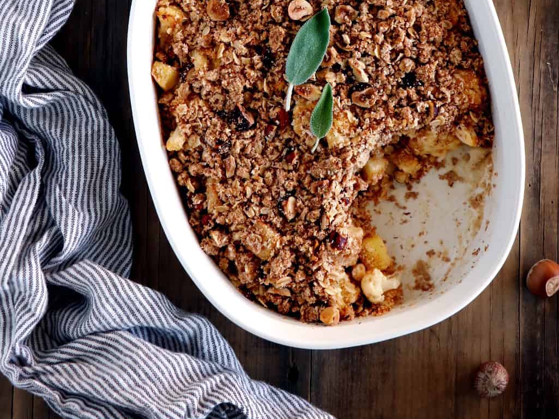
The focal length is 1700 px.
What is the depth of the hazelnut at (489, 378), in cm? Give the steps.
Opposite edges: (489, 361), (489, 399)
Physical size ≈ 2.4 cm
Size in pixels = 399 - 361 = 38 px
Distance = focal length · physical size / size in pixels = 1700 · 2.4 / 38 = 107.4 cm
